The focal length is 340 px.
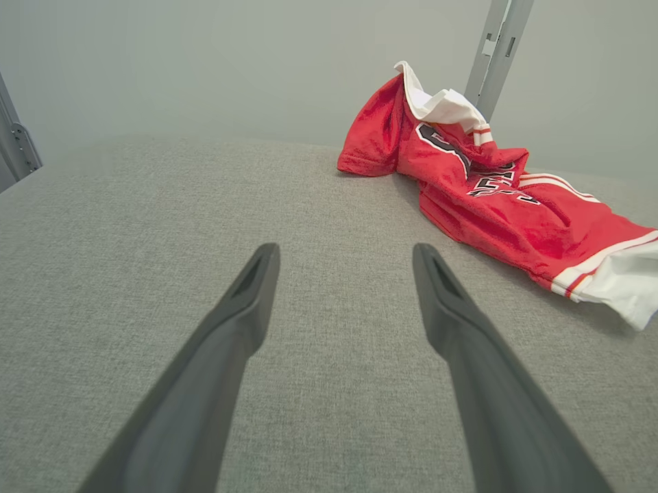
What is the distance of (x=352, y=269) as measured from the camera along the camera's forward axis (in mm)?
251

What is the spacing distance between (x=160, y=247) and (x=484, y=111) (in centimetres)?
70.4

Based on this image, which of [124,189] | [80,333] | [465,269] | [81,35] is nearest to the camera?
[80,333]

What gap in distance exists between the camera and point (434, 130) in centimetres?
33.3

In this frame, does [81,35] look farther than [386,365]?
Yes

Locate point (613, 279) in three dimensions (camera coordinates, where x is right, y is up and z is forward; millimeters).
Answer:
(202, -24, 232)

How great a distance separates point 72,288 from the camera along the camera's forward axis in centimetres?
22.1

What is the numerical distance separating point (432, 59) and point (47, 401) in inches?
29.04

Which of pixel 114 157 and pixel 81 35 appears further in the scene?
pixel 81 35

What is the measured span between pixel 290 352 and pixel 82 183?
0.936 ft

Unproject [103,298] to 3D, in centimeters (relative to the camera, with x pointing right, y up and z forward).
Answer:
(-14.7, -3.4, 21.6)

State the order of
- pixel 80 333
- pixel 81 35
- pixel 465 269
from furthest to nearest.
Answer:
pixel 81 35
pixel 465 269
pixel 80 333

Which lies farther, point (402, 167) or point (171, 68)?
point (171, 68)

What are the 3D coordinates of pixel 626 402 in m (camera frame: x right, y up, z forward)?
(0.176, -0.093, 0.192)

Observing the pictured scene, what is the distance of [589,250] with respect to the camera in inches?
10.32

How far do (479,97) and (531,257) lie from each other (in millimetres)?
567

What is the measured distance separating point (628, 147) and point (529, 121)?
0.832ft

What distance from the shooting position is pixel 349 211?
1.009ft

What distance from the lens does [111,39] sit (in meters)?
0.62

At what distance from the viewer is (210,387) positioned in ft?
0.22

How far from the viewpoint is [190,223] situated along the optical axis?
0.916 ft

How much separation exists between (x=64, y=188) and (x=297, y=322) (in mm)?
279

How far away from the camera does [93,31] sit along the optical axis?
614mm
